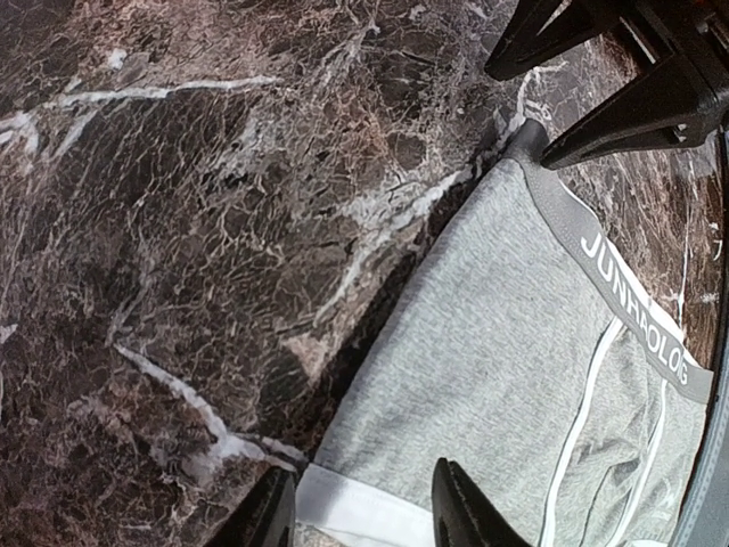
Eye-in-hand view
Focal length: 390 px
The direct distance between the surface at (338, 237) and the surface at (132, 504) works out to 11.5 cm.
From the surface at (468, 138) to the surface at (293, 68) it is 8.1 cm.
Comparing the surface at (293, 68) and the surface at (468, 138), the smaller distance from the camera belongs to the surface at (293, 68).
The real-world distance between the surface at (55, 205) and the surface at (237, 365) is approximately 7.9 cm.
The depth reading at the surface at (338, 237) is 13.3 cm.
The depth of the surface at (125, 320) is 10.4 cm.
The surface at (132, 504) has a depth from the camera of 9.7 cm.
